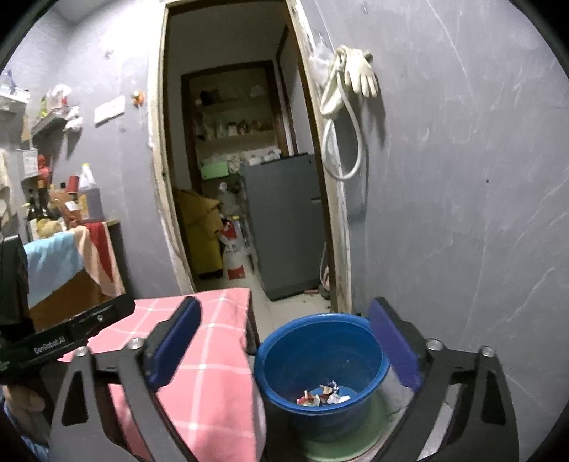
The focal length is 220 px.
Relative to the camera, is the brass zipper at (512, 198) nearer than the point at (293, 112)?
This image doesn't seem to have a brass zipper in it.
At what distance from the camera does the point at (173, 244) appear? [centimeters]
about 83 centimetres
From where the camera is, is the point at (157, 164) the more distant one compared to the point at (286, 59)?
no
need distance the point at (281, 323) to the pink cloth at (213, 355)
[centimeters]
about 92 centimetres
